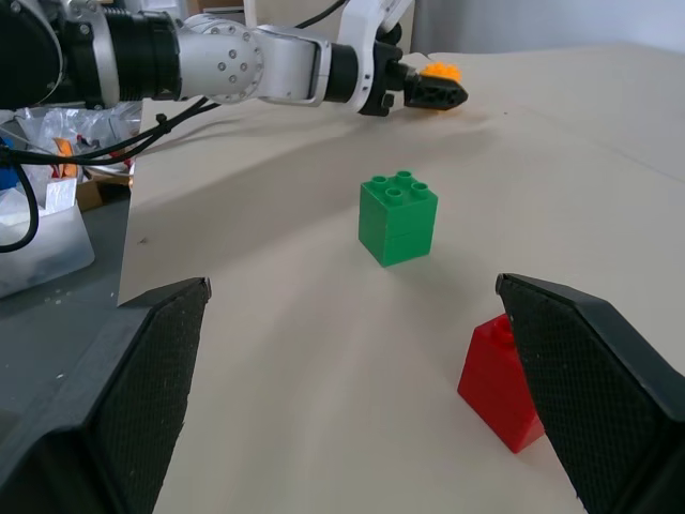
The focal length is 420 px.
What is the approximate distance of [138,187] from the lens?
32.0 cm

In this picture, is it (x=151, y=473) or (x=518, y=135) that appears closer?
(x=151, y=473)

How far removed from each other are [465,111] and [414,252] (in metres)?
0.277

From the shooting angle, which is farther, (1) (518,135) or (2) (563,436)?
(1) (518,135)

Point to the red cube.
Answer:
(503, 379)

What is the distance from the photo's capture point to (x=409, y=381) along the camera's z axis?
0.597 ft

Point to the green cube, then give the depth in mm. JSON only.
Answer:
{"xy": [398, 217], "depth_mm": 227}

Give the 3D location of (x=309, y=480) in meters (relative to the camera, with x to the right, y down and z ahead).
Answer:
(-0.010, 0.079, 0.149)

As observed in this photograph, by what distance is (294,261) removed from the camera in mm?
251

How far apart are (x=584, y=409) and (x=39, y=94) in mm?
304

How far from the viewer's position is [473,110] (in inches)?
18.12

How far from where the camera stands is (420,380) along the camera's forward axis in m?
0.182

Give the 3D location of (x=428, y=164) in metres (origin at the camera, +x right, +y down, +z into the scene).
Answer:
(0.077, -0.077, 0.354)

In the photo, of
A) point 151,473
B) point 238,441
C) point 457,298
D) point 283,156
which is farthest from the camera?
point 283,156

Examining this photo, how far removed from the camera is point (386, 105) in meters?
0.405

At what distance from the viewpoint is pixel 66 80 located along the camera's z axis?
0.260 m

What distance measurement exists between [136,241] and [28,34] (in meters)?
0.124

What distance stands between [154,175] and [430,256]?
22.8cm

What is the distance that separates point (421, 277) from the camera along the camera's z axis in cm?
23.8
